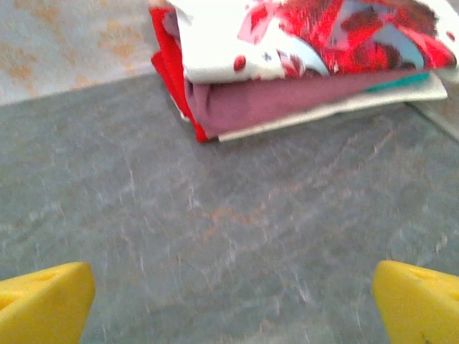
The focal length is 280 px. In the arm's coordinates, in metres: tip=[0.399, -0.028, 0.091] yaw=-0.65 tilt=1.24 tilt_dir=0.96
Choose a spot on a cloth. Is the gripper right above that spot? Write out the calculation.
Cloth: pixel (234, 39)
Spot straight below the gripper: (251, 339)
Error right in the picture ~ 0.003 m
Error up in the picture ~ 0.179 m
Picture right, in the arm's axes = (cos(yaw), sin(yaw)) = (cos(-0.65), sin(-0.65)) = (0.796, -0.605)
Picture up, in the arm's axes = (-sin(yaw), cos(yaw)) = (0.605, 0.796)
Move = error right * picture right + error up * picture up = 0.003 * (0.796, -0.605) + 0.179 * (0.605, 0.796) = (0.111, 0.141) m
Target = tip + move = (0.399, -0.028) + (0.111, 0.141) = (0.510, 0.113) m
Distance to move = sqrt(0.111**2 + 0.141**2) = 0.179 m
Lined up (within 0.02 m)? 0.179 >= 0.02, so no
